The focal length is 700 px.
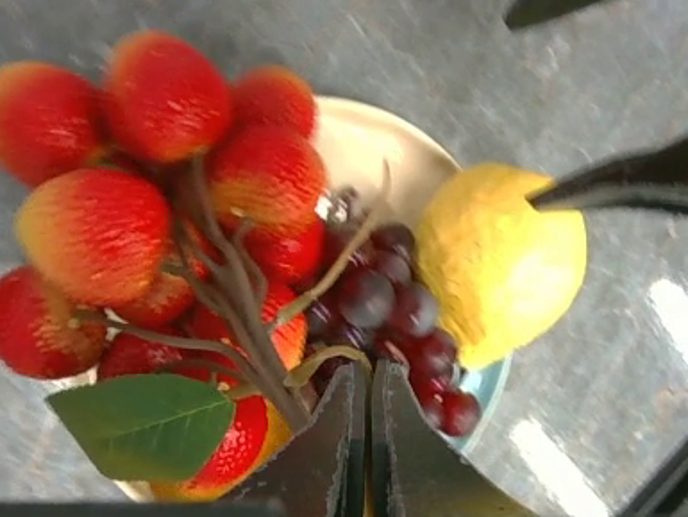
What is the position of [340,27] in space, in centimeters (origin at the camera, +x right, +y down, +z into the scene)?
(-0.1, -10.3, 31.7)

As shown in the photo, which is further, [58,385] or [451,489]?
[58,385]

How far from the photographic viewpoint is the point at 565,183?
213 millimetres

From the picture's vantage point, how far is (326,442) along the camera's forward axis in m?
0.10

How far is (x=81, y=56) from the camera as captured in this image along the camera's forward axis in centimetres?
28.4

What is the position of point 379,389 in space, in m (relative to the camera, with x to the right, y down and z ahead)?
(0.006, 0.024, 0.126)

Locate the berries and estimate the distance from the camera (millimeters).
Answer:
(156, 197), 208 millimeters

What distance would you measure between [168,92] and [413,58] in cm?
16.0

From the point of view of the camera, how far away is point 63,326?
0.712 feet

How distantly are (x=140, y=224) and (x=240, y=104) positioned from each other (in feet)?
0.18

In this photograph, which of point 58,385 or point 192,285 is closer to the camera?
point 192,285

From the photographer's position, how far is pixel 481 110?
0.35 meters

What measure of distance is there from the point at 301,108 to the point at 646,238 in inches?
9.80

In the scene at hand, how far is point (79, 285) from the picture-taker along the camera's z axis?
198 mm

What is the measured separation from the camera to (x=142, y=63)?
8.04 inches

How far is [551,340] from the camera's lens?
1.243ft

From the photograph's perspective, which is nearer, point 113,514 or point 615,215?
point 113,514

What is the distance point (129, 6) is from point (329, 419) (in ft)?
0.77
